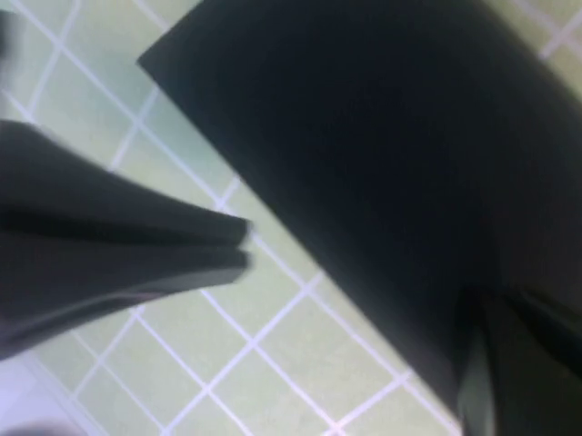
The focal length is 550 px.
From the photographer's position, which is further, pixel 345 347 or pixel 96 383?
pixel 96 383

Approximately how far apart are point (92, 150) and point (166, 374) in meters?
0.109

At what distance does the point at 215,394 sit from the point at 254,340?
0.128ft

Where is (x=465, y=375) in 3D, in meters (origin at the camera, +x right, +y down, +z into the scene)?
(0.036, 0.030, 0.113)

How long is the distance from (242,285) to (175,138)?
0.066 metres

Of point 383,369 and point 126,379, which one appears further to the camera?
point 126,379

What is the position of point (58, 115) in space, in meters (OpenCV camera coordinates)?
(-0.102, -0.050, 0.246)

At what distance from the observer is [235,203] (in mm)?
217

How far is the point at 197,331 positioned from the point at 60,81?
0.124m

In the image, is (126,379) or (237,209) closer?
(237,209)

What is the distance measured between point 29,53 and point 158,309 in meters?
0.126

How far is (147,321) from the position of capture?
257 millimetres

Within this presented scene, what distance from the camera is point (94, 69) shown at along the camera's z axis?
229 mm

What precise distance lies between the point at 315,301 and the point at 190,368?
0.252 ft

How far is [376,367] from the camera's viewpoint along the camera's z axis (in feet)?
0.691

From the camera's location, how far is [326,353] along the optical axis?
8.62 inches

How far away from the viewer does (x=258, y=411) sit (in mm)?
243

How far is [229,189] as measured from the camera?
0.216m

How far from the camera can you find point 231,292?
231 mm

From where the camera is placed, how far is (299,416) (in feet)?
0.768

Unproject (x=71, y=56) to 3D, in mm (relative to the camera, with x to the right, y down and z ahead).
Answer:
(-91, -72, 232)
